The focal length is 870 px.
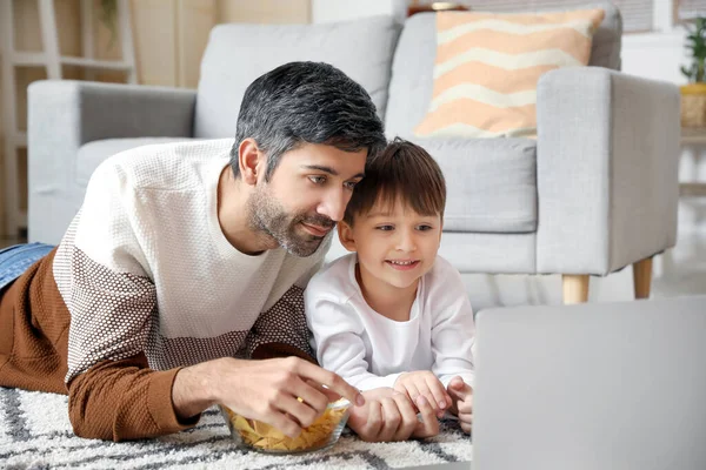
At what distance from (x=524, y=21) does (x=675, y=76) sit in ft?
6.12

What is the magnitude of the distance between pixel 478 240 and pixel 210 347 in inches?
38.8

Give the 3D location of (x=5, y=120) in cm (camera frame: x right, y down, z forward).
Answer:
(-152, -50, 382)

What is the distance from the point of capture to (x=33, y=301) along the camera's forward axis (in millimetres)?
1445

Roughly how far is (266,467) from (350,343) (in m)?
0.31

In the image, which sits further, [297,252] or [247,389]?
[297,252]

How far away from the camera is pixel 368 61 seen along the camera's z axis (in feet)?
9.52

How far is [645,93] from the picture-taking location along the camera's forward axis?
226cm

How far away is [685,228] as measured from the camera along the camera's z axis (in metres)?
4.23

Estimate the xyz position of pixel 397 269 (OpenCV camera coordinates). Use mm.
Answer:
(66, 52, 1304)

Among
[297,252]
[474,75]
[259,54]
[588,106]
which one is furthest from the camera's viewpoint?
[259,54]

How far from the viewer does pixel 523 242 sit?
2.14 m

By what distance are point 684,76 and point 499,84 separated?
2.03m

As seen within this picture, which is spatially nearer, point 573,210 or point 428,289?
point 428,289

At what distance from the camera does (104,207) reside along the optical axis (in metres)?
1.23

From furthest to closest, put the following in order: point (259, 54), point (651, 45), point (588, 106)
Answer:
point (651, 45) > point (259, 54) > point (588, 106)

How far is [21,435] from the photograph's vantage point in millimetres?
1197

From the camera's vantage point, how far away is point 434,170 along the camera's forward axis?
1.34 meters

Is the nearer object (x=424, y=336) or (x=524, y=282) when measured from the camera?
(x=424, y=336)

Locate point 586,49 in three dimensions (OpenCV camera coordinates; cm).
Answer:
(67, -54, 252)

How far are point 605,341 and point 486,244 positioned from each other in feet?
5.09

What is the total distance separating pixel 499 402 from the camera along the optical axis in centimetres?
66

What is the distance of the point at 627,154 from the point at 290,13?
300 centimetres
